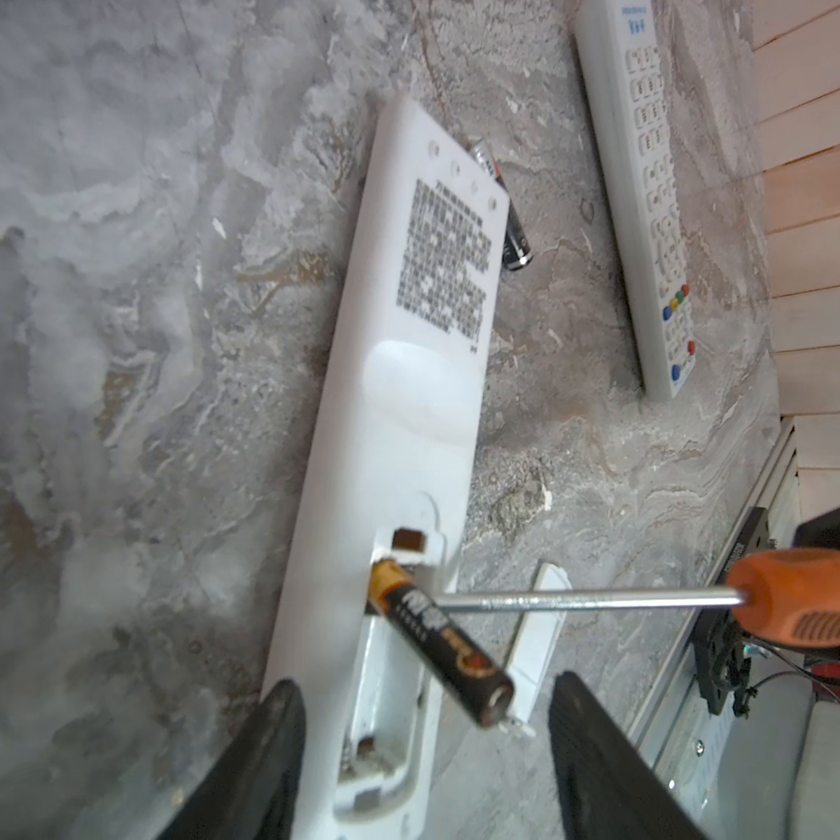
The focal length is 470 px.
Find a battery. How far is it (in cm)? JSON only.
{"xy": [460, 663], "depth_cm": 8.7}
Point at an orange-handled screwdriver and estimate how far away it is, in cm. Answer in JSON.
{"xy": [801, 596], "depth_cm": 11.4}
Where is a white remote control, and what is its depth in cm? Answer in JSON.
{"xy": [628, 27], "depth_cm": 20.4}
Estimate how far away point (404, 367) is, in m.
0.119
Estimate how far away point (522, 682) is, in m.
0.184
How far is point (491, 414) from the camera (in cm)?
17.4
